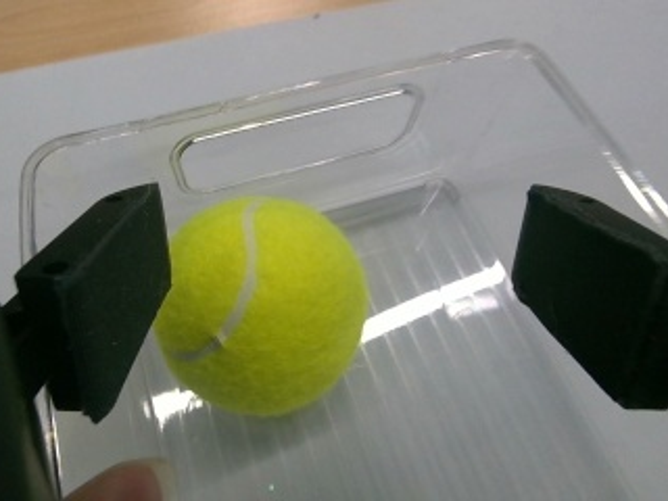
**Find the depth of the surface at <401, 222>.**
Roughly 198 mm from the viewpoint.

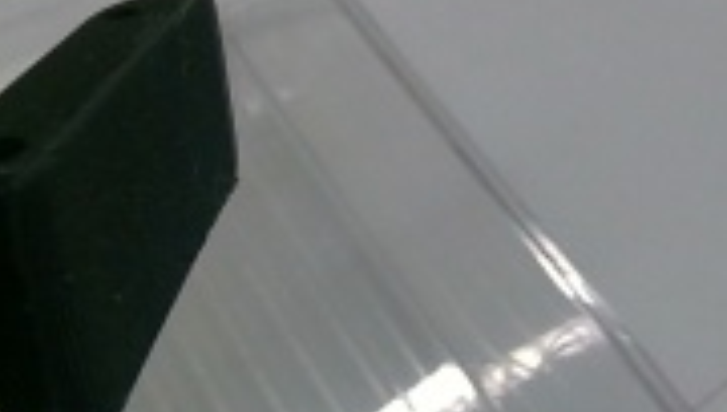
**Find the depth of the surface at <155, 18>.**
Roughly 91 mm from the viewpoint.

